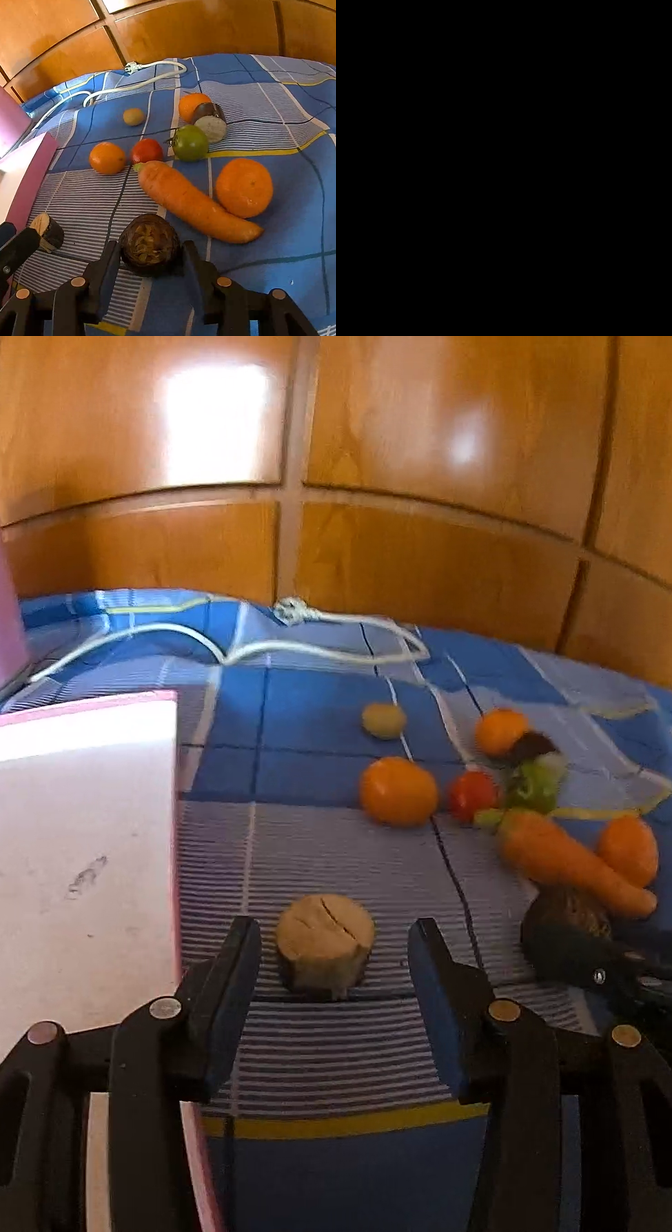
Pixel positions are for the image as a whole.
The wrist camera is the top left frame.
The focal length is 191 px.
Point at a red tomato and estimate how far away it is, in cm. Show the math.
Position in the image: (147, 151)
Edge pixels: (130, 153), (162, 148)
Size in pixels = sqrt((162 - 130)^2 + (153 - 148)^2) = 32 px
Physical size: about 3.1 cm
Depth = focal length * physical size / size in pixels = 191 * 3.1 / 32 = 18.5 cm
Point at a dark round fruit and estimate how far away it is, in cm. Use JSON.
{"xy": [150, 248], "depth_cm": 10.9}
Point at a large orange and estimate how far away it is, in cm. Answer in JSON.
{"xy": [244, 187], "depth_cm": 10.8}
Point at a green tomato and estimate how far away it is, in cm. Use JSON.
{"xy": [190, 143], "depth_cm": 15.6}
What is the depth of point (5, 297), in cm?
13.3
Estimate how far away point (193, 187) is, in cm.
13.0
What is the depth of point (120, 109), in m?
0.266
